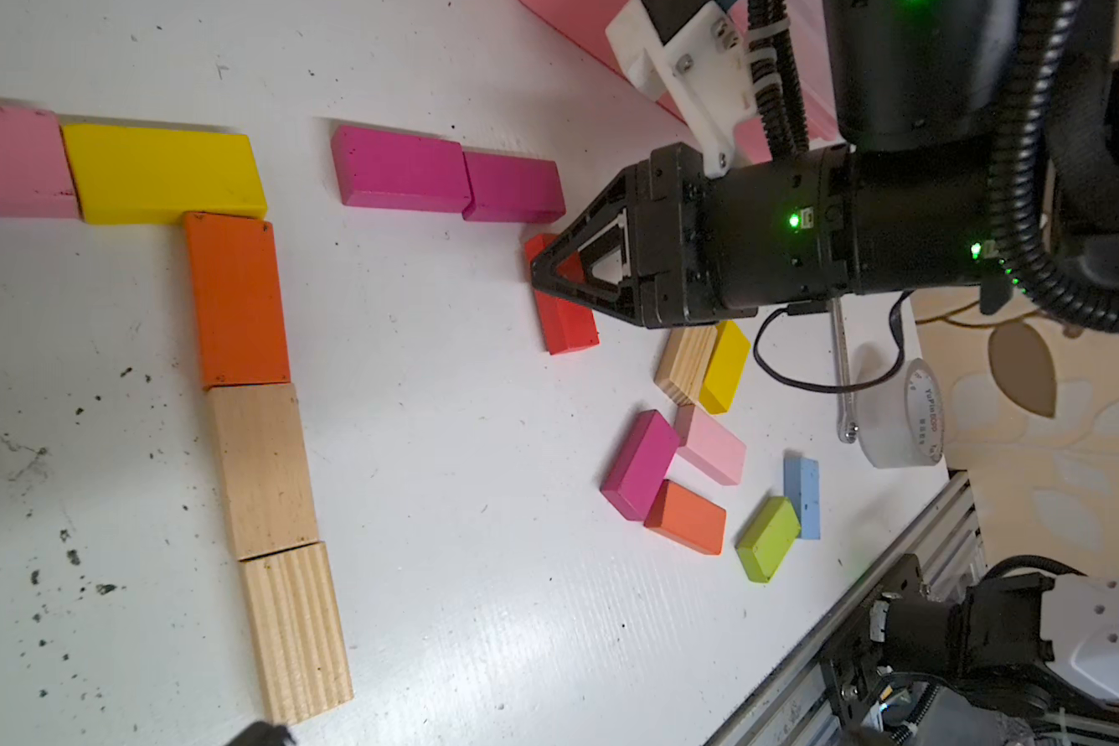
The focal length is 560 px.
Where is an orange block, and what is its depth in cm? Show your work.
Location: (242, 344)
Opposite edges: (227, 215), (246, 384)
Span in pixels = sqrt((246 - 227)**2 + (384 - 215)**2) = 170 px
Actual span ~ 6.0 cm
Distance from the camera = focal length * actual span / span in pixels = 560 * 6.0 / 170 = 19.8 cm
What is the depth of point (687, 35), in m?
0.254
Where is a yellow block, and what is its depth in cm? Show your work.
Location: (146, 176)
Opposite edges: (164, 129), (164, 223)
Span in pixels = 223 - 129 = 94 px
Actual span ~ 3.2 cm
Distance from the camera = focal length * actual span / span in pixels = 560 * 3.2 / 94 = 19.1 cm
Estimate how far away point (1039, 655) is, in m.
0.385
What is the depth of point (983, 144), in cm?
19.3
